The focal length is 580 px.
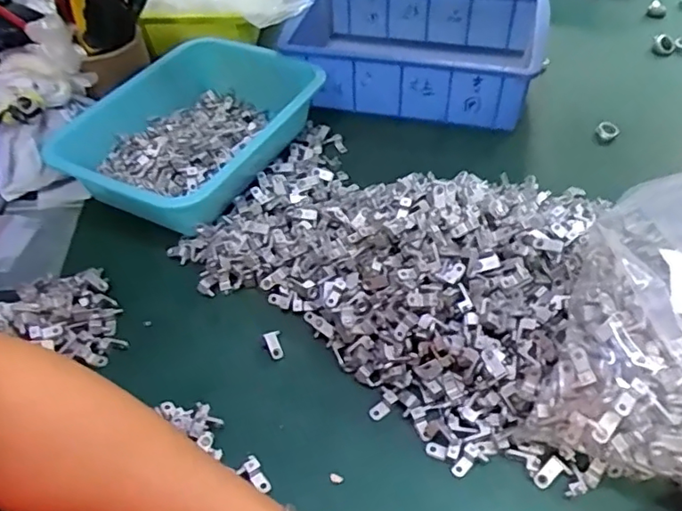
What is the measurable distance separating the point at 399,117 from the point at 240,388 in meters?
0.408

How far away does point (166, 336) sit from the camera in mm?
510

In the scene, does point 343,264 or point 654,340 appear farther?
point 343,264

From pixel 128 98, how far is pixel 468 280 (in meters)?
0.473

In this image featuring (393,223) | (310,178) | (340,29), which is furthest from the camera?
(340,29)

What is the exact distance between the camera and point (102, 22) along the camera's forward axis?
2.228 ft

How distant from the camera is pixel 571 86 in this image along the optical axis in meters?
0.768

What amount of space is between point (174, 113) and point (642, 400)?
0.590 m

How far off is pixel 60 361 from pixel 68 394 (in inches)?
0.89

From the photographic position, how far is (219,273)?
1.768 feet

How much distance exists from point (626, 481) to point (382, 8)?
0.673 meters

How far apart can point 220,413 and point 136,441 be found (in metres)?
0.127

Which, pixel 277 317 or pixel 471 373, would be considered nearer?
pixel 471 373

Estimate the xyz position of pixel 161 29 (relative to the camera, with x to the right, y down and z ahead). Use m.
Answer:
(-0.264, -0.332, 0.857)

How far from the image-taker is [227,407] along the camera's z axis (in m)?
0.447

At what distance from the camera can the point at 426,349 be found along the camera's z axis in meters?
0.453

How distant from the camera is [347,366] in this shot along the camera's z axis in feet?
1.525

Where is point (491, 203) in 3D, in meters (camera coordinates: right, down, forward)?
(0.125, -0.043, 0.481)

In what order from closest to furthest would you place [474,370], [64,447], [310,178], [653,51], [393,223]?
[64,447]
[474,370]
[393,223]
[310,178]
[653,51]

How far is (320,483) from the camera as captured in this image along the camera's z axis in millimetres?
406

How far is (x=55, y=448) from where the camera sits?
299 millimetres

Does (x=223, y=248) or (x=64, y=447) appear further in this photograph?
(x=223, y=248)

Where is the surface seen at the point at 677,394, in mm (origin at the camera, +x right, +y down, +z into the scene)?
(206, 85, 356)
